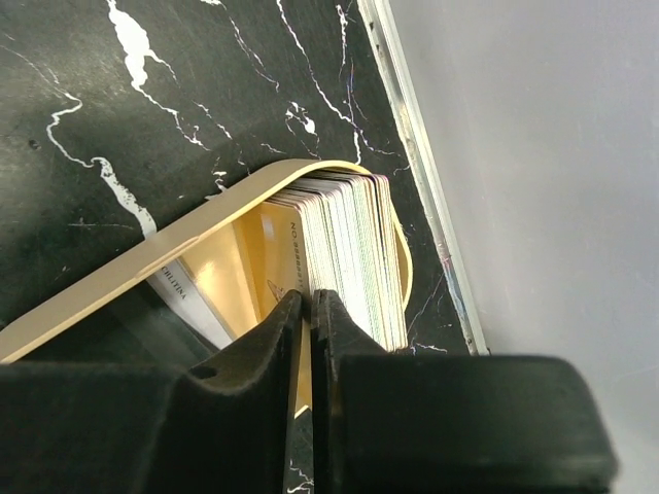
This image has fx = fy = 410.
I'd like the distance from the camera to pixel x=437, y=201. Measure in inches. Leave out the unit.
11.1
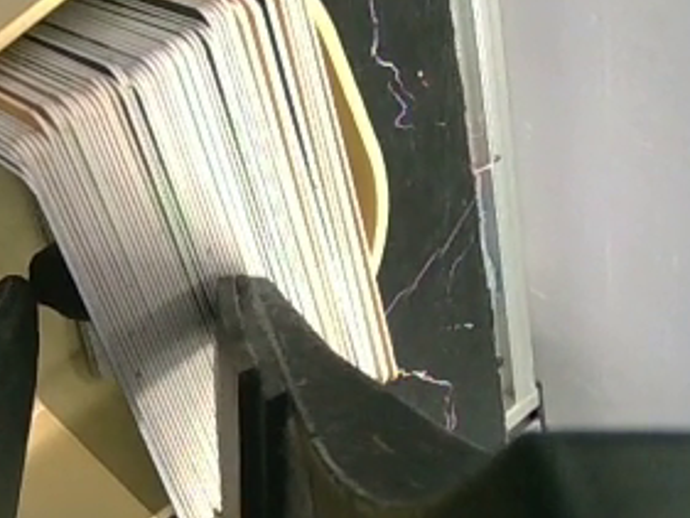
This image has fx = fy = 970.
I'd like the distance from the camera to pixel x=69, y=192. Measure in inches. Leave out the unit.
4.9
